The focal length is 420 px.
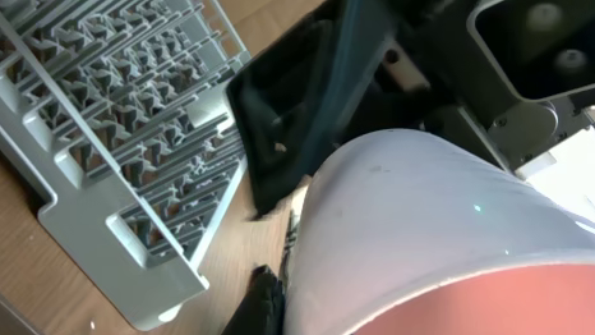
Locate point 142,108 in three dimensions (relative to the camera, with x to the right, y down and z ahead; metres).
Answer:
(-0.204, -0.078, 0.534)

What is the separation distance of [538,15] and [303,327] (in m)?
0.126

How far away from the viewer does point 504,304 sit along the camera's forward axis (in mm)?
101

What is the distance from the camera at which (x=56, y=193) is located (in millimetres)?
359

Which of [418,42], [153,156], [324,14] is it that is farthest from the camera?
[153,156]

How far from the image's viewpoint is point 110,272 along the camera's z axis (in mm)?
395

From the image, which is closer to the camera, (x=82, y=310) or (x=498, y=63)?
(x=498, y=63)

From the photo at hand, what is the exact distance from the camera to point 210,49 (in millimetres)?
694

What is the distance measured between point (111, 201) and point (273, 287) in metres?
0.317

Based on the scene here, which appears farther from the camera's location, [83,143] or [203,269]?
[203,269]

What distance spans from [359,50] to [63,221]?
349mm

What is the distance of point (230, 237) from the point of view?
658 mm

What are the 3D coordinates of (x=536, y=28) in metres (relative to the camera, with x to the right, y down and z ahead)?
(0.079, -0.046, 0.136)

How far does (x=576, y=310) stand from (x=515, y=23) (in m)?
0.094

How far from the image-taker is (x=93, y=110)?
476 mm

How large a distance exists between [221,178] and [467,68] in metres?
0.449

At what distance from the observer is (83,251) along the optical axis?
385mm

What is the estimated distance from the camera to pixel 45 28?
0.461 metres

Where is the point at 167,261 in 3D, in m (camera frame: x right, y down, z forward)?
(-0.121, 0.087, 0.386)

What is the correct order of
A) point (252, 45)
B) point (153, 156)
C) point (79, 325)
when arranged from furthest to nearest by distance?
1. point (252, 45)
2. point (153, 156)
3. point (79, 325)

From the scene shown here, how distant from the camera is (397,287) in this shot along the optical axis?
54 millimetres

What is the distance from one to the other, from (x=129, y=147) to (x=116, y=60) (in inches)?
4.69

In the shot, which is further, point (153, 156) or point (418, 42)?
point (153, 156)
